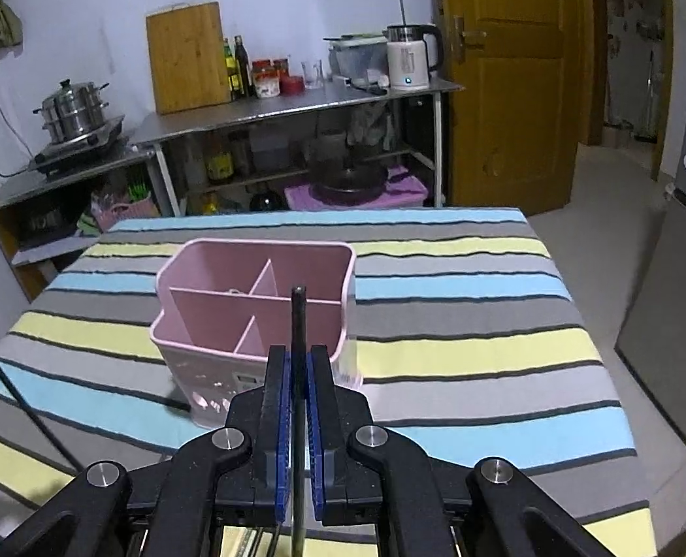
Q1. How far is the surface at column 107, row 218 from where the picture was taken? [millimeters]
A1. 1202 mm

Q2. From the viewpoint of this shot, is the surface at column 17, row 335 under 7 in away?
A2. no

